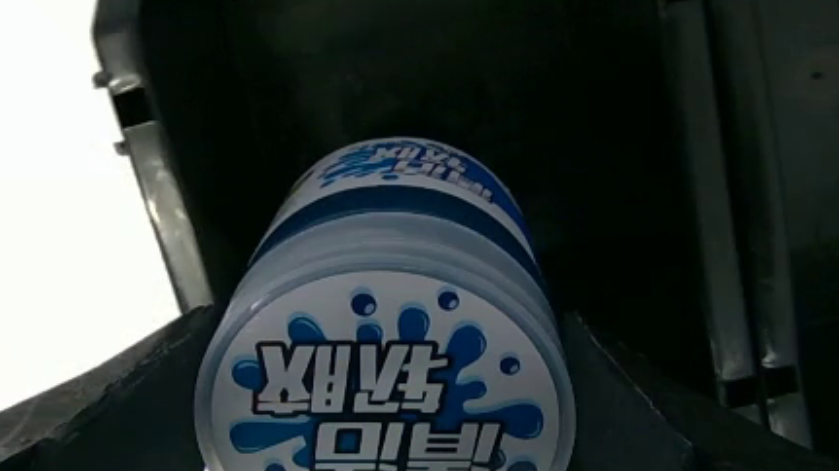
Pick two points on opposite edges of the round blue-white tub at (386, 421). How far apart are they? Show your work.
Actual size ≈ 6.0 cm
Edge pixels: (195, 408), (554, 318)
Size in the image = √((554 - 195)² + (408 - 318)²) = 370 px
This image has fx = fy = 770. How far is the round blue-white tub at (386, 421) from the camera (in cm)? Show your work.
Depth = focal length × actual size / size in the image = 770 × 6.0 / 370 = 12.5 cm
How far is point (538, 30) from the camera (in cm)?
22.3
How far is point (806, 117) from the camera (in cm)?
23.6
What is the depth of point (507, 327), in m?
0.12
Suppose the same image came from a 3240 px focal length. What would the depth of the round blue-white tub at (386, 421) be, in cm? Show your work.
Depth = focal length × actual size / size in the image = 3240 × 6.0 / 370 = 52.5 cm
